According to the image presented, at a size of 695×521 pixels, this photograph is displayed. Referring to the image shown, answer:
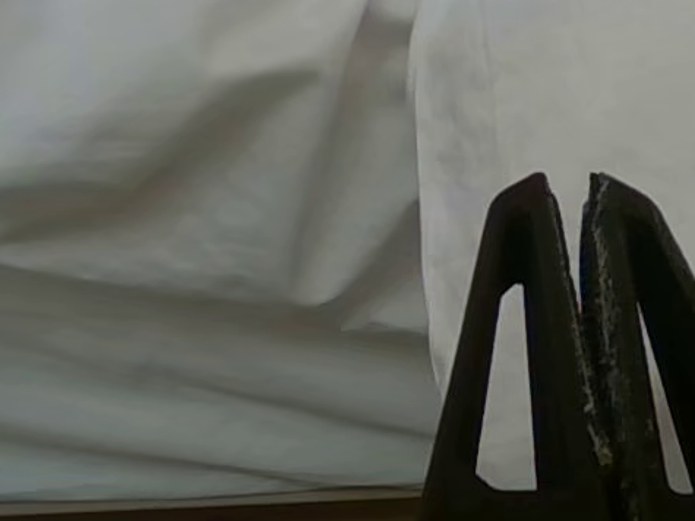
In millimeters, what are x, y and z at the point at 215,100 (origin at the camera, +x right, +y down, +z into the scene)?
(-35, -45, 271)

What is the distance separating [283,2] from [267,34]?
1.1 cm

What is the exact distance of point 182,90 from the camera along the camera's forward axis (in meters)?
0.269

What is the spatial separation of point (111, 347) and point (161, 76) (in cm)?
11.7

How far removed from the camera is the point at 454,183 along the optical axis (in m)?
0.249

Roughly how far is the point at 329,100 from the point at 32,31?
81 mm

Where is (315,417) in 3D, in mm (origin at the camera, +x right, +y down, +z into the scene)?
(-11, 62, 383)

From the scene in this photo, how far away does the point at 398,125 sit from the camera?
0.940 feet

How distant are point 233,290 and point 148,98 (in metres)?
0.076

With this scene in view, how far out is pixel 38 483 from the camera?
369 mm

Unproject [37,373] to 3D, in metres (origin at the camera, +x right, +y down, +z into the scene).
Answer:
(-0.103, 0.038, 0.343)

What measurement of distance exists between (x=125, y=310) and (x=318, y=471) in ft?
0.338

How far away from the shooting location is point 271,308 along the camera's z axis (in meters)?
0.334

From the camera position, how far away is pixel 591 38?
227 millimetres

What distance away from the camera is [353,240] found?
0.313 metres

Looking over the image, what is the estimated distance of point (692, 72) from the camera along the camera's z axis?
0.221 m

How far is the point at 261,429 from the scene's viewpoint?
382 millimetres
